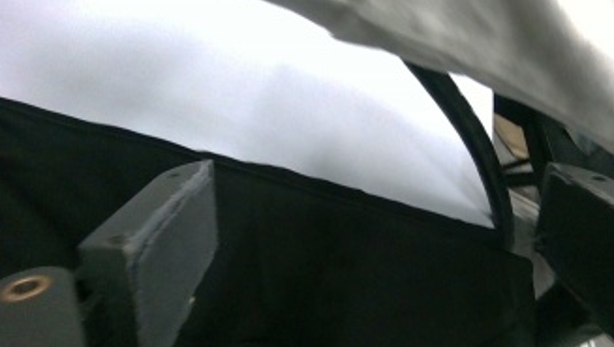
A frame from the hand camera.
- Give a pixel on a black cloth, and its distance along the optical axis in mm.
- (320, 289), 149 millimetres
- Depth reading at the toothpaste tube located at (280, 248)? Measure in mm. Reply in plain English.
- I can't find the toothpaste tube in this picture.
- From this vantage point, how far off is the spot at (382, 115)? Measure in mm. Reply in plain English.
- The spot at (382, 115) has a depth from the camera of 217 millimetres.
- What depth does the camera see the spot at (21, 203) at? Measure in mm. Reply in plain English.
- The spot at (21, 203) appears at a camera distance of 131 millimetres.
